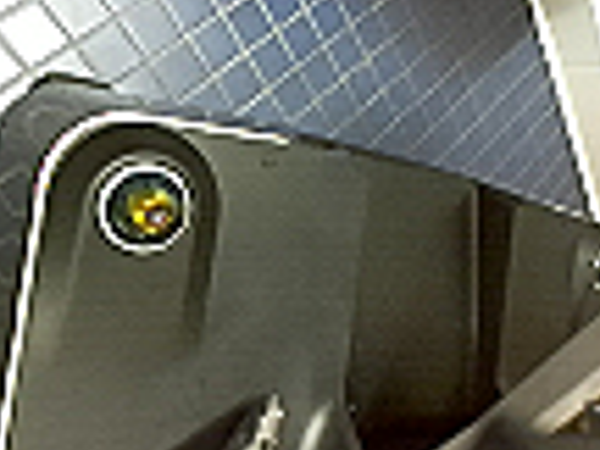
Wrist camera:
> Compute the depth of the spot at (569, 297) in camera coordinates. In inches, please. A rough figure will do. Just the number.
22
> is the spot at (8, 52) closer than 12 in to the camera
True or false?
False.
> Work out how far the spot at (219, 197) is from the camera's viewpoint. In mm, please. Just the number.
324
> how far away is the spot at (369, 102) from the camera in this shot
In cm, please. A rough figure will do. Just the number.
69
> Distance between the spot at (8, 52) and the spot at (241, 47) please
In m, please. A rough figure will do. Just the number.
0.24
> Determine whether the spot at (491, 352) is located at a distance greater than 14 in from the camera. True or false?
True.
